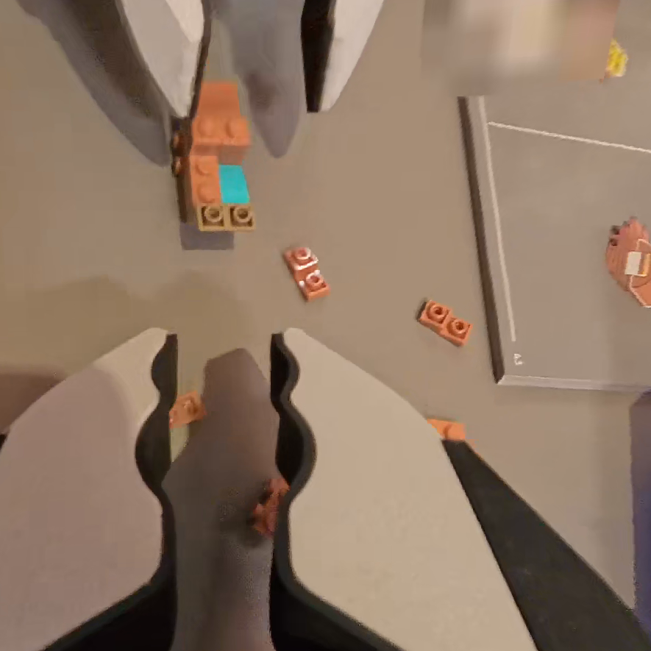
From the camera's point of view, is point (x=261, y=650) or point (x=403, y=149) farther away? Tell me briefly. Of the pair point (x=403, y=149) and point (x=261, y=650), the one farther out is point (x=403, y=149).
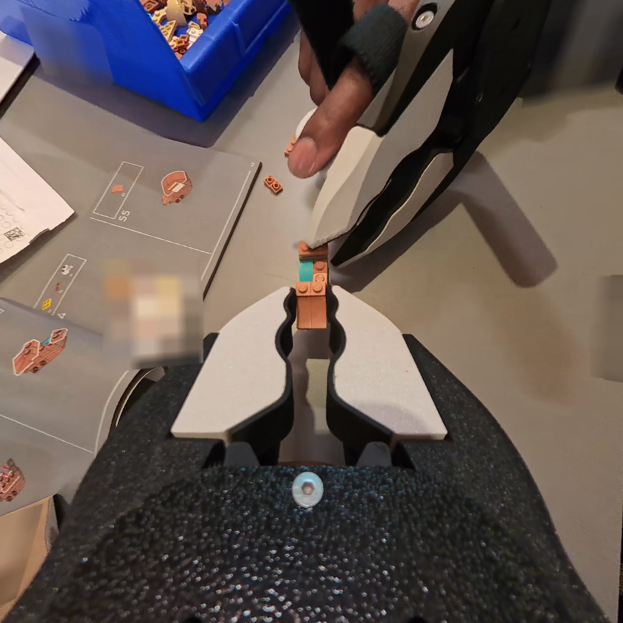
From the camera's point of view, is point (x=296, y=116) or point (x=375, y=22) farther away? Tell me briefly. Of the pair point (x=375, y=22) and point (x=296, y=116), the one farther out is point (x=296, y=116).
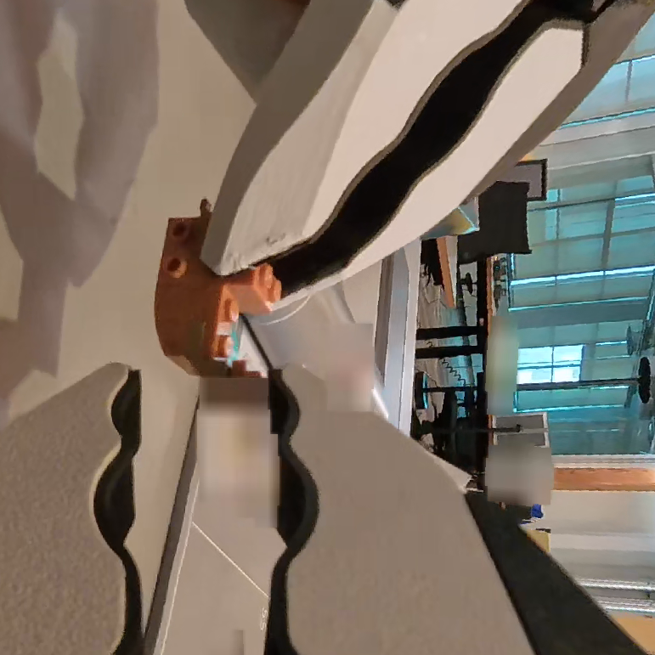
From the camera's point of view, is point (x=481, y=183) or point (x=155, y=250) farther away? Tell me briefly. Of the pair point (x=155, y=250) and point (x=481, y=183), the one farther out is point (x=155, y=250).
